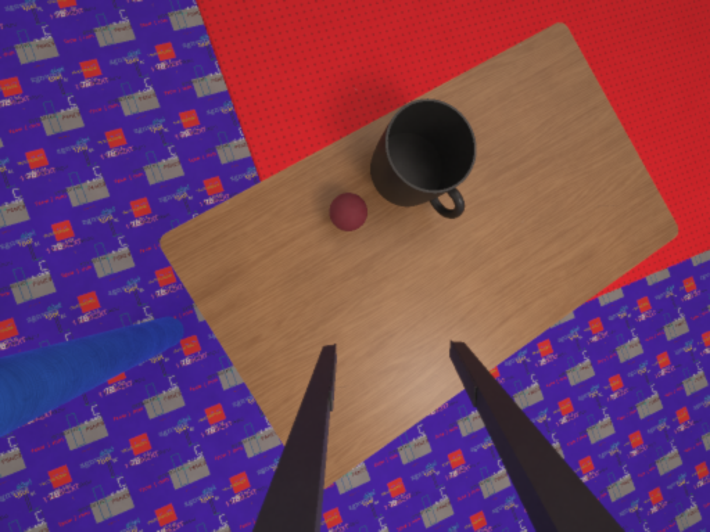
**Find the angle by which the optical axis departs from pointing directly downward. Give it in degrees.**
Approx. 11°.

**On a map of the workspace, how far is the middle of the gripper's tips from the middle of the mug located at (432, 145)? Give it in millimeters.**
Approx. 181 millimeters.

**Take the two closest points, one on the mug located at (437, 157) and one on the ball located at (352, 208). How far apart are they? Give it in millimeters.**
Approx. 24 millimeters.

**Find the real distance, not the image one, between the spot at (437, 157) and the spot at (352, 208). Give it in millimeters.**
Approx. 126 millimeters.

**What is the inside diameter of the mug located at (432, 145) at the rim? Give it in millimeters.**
Approx. 84 millimeters.

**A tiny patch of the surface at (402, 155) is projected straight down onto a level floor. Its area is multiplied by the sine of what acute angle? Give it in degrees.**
Approx. 90°.

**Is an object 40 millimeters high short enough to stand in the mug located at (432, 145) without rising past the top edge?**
Yes.

